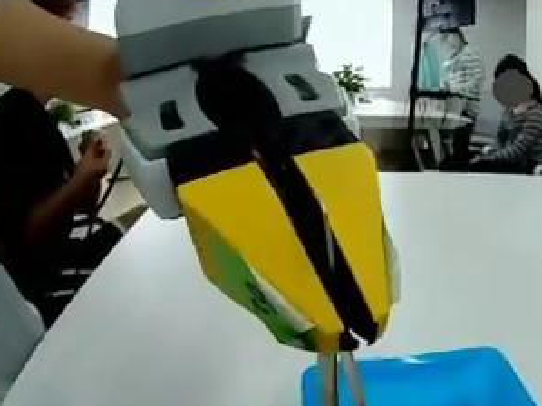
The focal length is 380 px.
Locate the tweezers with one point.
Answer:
(350, 396)

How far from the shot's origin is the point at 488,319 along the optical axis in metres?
0.291

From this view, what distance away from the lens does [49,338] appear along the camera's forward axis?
0.321 metres

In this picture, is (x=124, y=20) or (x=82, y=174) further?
(x=82, y=174)

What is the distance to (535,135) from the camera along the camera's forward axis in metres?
1.692

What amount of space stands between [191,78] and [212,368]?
0.219 meters

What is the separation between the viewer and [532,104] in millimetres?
1706

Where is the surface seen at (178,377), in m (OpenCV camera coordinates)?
(-0.076, 0.130, 0.268)

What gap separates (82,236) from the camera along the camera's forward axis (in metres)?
0.971

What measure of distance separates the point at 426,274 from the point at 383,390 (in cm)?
21.5

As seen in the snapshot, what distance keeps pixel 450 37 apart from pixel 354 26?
256.4cm

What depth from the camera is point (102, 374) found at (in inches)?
10.76

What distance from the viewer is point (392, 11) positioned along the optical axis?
13.084 feet

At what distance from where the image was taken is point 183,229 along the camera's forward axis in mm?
563

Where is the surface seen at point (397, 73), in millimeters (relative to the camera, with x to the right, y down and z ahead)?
(1422, -1571, 4176)

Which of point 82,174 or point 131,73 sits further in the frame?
point 82,174

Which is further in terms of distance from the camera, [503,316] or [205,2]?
[503,316]

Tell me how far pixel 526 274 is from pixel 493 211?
0.737 ft
